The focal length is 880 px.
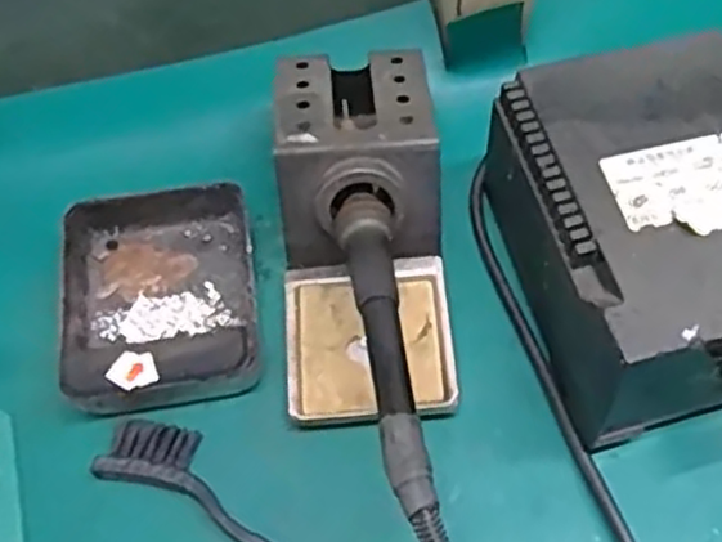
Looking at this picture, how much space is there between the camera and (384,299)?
0.326 m

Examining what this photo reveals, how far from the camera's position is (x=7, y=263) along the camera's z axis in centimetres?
41.7

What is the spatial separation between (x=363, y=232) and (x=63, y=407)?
0.483ft

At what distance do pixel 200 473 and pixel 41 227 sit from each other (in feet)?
0.469

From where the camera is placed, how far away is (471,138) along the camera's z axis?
42.9 cm

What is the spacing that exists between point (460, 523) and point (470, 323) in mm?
86

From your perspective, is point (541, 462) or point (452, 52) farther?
point (452, 52)

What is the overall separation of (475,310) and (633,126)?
0.108 metres

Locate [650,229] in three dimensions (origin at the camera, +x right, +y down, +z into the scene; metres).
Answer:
(0.108, -0.015, 0.318)

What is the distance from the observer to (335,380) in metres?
0.377

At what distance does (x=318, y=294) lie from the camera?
39.0 centimetres

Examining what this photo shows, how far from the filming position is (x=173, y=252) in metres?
0.419

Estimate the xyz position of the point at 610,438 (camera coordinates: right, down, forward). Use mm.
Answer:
(104, 69, 360)

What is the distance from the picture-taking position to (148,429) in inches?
14.75

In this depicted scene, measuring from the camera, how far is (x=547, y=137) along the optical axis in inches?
13.54

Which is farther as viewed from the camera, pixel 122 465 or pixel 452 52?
pixel 452 52

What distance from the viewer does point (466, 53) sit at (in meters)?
0.434

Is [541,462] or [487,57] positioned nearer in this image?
[541,462]

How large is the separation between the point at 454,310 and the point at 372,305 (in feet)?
0.254

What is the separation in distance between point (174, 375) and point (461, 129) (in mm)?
179

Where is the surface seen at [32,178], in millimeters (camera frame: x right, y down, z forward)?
(-154, -45, 435)
